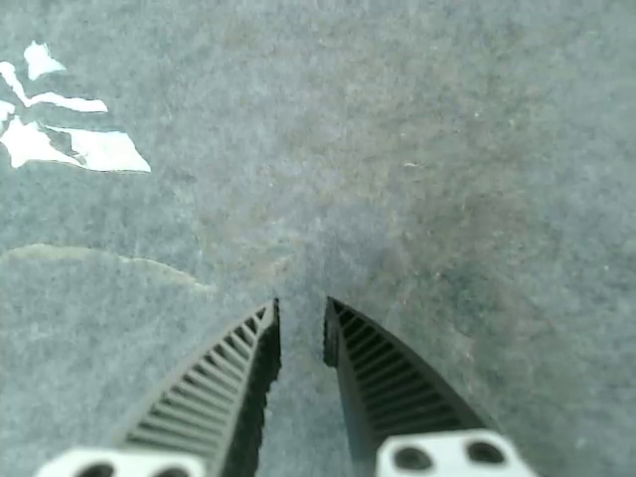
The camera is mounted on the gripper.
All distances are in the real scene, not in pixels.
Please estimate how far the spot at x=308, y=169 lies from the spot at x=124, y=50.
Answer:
Somewhere around 9.3cm.
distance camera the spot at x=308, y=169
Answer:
Maybe 17.0cm.
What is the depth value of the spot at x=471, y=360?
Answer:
Around 15.1cm.
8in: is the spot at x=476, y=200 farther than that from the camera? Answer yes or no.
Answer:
no
